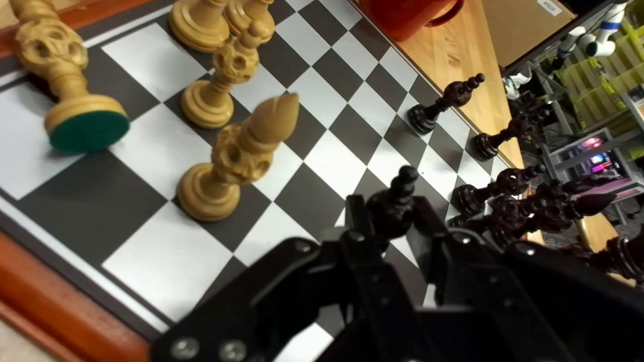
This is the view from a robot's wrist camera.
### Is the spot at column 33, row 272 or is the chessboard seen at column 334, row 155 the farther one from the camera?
The chessboard seen at column 334, row 155.

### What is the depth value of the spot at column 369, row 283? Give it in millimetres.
95 millimetres.

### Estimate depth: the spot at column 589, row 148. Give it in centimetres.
300 centimetres.

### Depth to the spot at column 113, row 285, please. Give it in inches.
6 inches.

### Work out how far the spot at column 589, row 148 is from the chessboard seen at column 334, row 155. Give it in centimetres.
350 centimetres.

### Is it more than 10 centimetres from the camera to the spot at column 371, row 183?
Yes.

